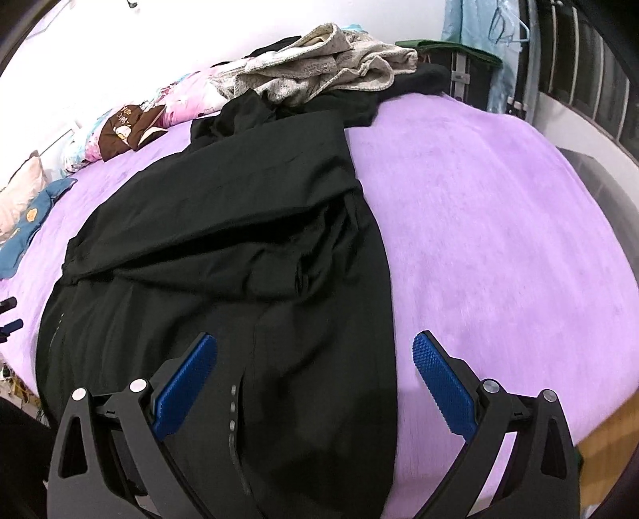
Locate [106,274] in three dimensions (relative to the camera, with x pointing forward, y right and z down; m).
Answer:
(0.241, -0.276, 0.010)

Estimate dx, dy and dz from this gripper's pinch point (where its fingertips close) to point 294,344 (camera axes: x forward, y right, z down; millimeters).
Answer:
(38, -15, 17)

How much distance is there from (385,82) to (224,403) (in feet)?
1.983

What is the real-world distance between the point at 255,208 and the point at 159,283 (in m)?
0.126

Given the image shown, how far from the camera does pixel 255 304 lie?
0.197 meters

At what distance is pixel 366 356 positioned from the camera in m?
0.160

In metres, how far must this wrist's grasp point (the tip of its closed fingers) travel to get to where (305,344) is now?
0.041

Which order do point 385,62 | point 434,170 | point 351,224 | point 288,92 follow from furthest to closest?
point 288,92, point 385,62, point 434,170, point 351,224

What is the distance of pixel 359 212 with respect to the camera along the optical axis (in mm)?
221

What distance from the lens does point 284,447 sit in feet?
0.429

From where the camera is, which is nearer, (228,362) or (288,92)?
(228,362)

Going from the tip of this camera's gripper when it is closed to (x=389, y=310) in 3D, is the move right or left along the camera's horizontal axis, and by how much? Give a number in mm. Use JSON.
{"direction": "right", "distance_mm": 54}

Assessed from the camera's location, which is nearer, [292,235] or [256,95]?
[292,235]

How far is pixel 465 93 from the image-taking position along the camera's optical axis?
24.27 inches

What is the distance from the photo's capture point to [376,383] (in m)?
0.148

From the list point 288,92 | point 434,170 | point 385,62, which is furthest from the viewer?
point 288,92

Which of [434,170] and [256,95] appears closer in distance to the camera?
[434,170]

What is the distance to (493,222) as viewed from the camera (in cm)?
18.5

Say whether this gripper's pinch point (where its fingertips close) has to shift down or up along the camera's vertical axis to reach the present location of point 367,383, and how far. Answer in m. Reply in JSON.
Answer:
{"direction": "down", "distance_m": 0.041}

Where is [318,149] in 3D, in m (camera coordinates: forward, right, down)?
(0.285, 0.004, -0.146)

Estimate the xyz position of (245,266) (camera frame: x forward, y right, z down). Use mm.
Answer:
(206, -59, 0)

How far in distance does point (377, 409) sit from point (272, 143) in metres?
0.332

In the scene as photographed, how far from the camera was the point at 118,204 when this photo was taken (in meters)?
0.314

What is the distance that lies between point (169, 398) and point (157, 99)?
1311 mm

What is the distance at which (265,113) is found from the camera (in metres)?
0.398

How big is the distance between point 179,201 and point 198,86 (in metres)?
0.841

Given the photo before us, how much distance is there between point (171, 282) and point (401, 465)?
250 mm
